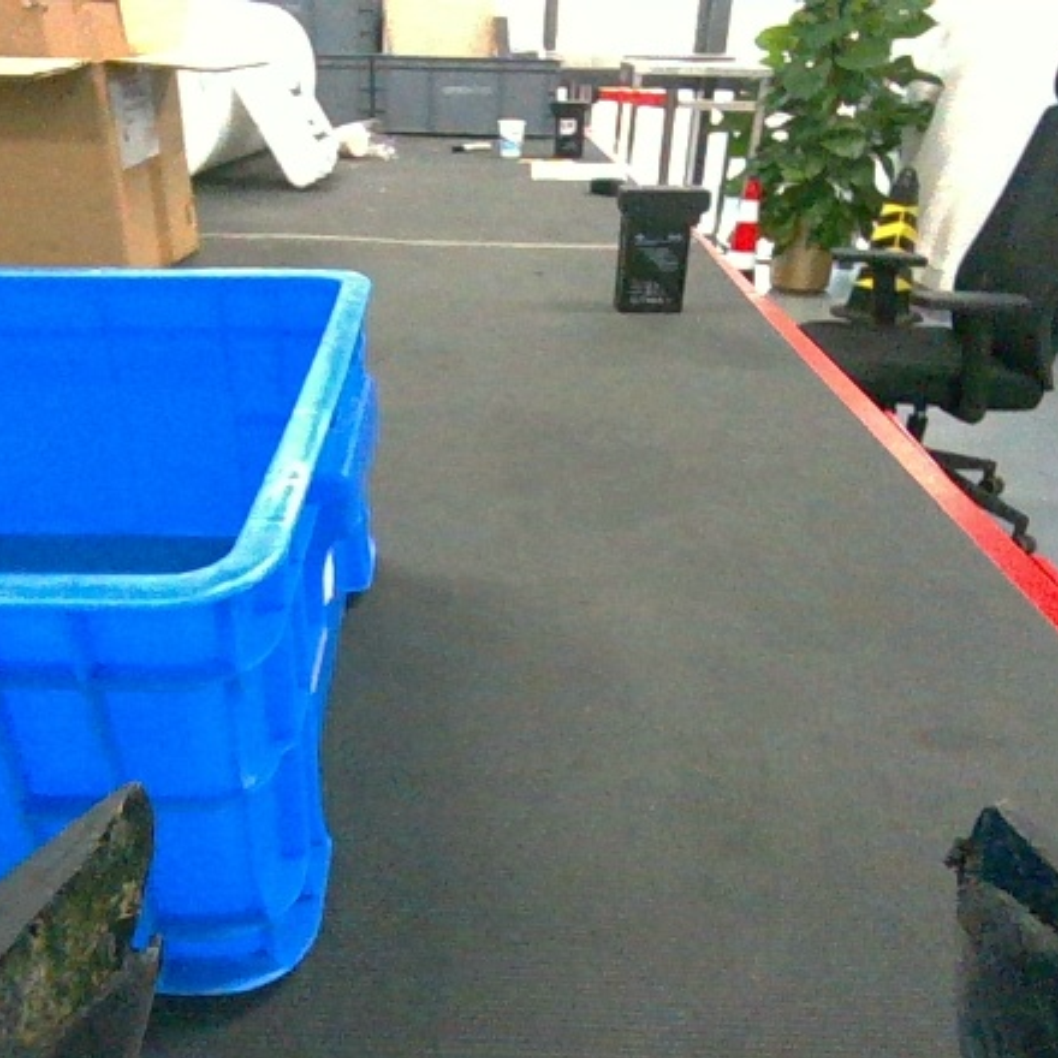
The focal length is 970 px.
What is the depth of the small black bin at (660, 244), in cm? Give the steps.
True size ≈ 13.9 cm
Opposite edges: (657, 311), (664, 186)
Apparent size = √((664 − 657)² + (311 − 186)²) = 125 px
Depth = focal length × true size ÷ apparent size = 970 × 13.9 ÷ 125 = 107.9 cm
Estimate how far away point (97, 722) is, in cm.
26.2
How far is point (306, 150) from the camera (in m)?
1.925
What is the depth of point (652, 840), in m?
0.395
